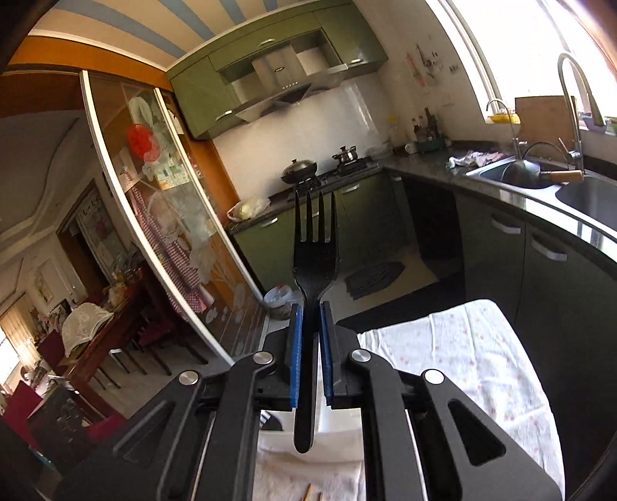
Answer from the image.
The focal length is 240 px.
depth of the spot at pixel <140, 372> (cm) ... 192
the spot at pixel <350, 68> z distance from camera (cm) ... 146
which farther the spot at pixel <426, 237> vs the spot at pixel <326, 171> ... spot at pixel <326, 171>
line length the spot at pixel <125, 397> to the spot at pixel <140, 372> (cm) ... 38
